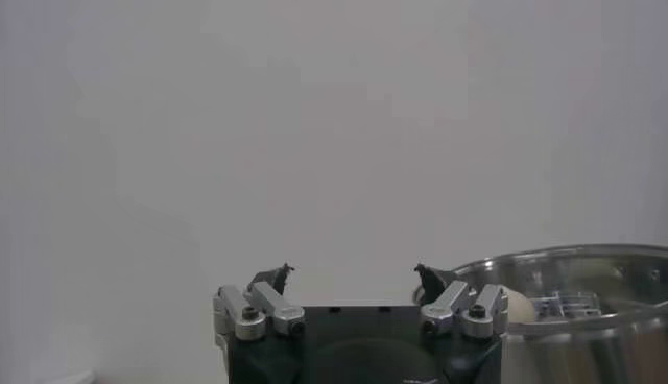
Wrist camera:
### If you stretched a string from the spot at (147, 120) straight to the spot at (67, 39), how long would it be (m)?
That's roughly 0.200 m.

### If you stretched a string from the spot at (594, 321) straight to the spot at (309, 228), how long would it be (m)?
That's roughly 0.490 m.

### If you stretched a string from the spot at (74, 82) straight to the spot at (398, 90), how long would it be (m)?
That's roughly 0.610 m.

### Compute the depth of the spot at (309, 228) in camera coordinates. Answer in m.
Roughly 0.679 m.

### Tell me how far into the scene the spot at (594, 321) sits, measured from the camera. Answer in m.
About 0.258 m.

